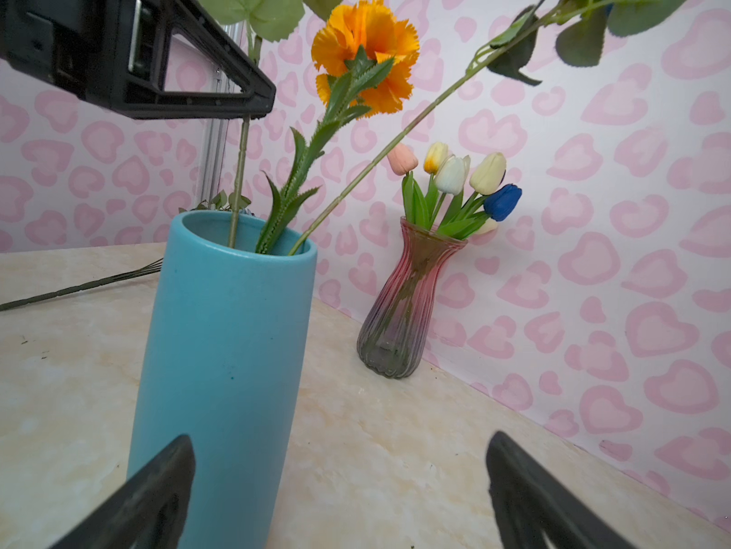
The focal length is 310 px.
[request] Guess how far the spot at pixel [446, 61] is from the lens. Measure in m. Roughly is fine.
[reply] 0.53
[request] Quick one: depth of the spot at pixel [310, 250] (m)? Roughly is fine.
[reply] 0.15
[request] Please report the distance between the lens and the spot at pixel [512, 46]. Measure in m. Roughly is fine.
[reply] 0.19
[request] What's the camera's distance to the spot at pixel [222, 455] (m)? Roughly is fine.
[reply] 0.14
